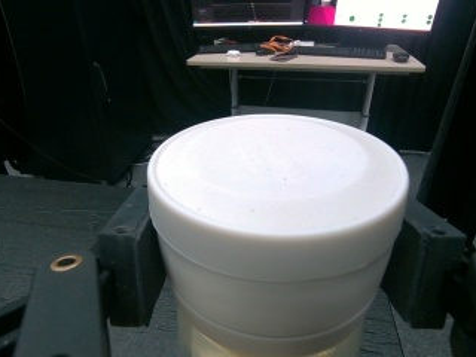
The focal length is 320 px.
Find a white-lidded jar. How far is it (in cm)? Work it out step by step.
Pixel: (278, 194)
Opposite edges: (158, 235), (396, 235)
Size in the image = 396 − 158 = 238 px
Physical size ≈ 5.0 cm
Distance = focal length × physical size ÷ size in the image = 320 × 5.0 ÷ 238 = 6.7 cm
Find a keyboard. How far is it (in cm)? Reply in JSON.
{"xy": [308, 51], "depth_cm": 143.8}
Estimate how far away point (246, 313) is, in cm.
6.6
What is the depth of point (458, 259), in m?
0.071
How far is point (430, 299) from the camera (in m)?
0.073
